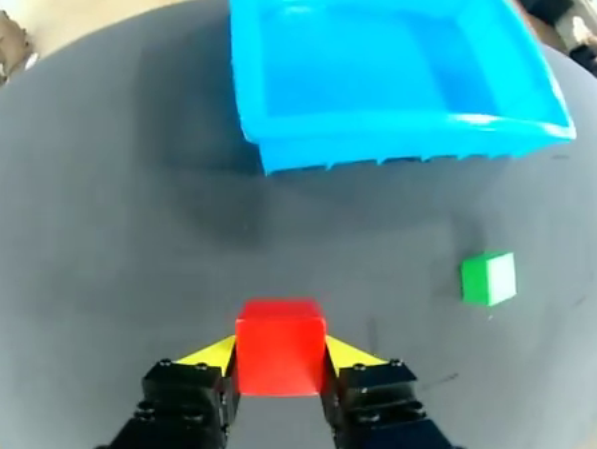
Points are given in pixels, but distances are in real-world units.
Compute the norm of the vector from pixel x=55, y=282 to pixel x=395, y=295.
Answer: 23.8 centimeters
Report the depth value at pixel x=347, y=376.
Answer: 7.6 centimeters
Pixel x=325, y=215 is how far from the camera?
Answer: 16.8 centimeters
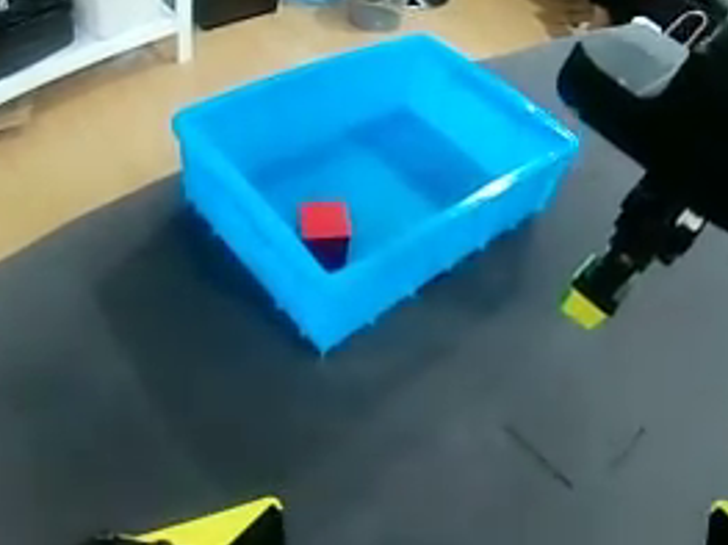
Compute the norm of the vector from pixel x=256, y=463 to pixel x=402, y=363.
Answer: 10.3 centimeters
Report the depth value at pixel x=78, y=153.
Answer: 145.9 centimeters
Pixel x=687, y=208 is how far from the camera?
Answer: 22.3 centimeters
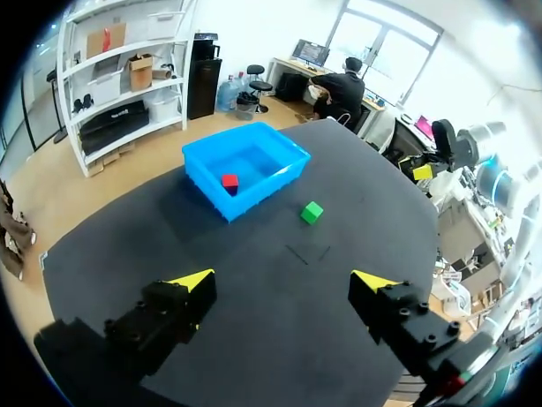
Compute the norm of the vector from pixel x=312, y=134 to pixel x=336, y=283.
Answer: 51.9 centimeters
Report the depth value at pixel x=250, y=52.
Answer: 177.2 centimeters
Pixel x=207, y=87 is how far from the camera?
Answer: 159.3 centimeters
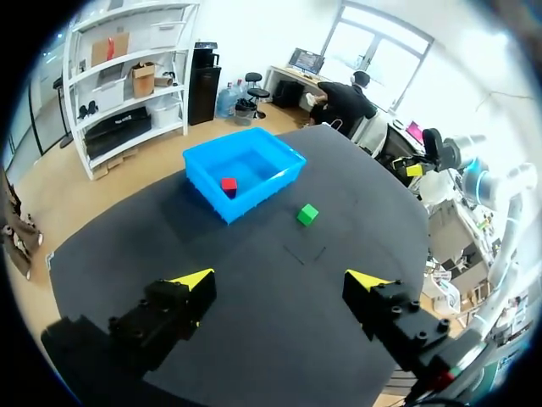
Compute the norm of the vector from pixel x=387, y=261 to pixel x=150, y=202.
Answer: 56.8 centimeters
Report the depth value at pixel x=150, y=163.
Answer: 122.9 centimeters
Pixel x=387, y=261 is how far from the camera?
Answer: 38.1 centimeters
